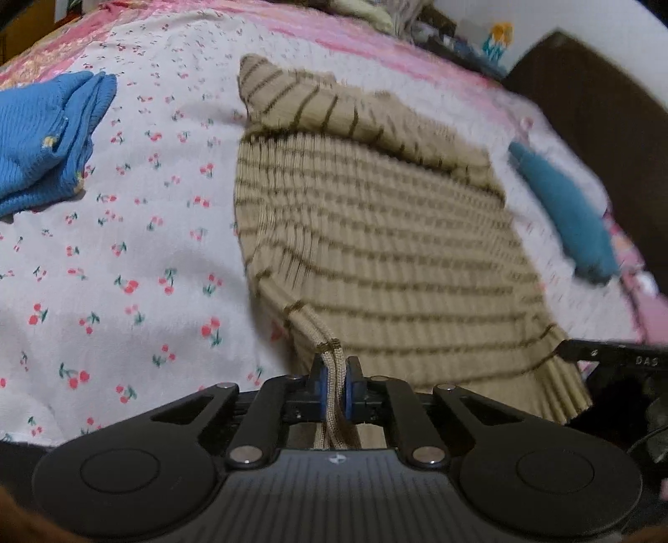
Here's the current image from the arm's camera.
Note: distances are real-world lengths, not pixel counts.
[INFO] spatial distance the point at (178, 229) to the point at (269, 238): 2.6 inches.
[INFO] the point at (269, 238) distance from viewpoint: 8.2 inches.
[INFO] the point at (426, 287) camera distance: 10.0 inches.
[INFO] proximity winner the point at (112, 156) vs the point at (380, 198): The point at (112, 156).
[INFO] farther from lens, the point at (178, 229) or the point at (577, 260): The point at (577, 260).
